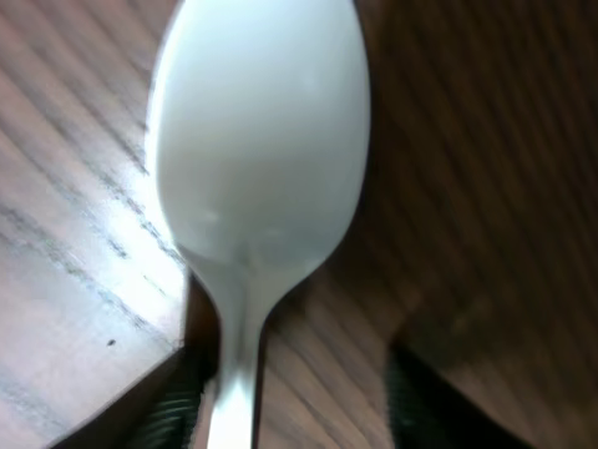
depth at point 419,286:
4 inches
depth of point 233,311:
3 inches
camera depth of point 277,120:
3 inches
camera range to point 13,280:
3 inches
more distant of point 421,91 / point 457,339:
point 457,339
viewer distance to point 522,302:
4 inches
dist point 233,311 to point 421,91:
2 inches
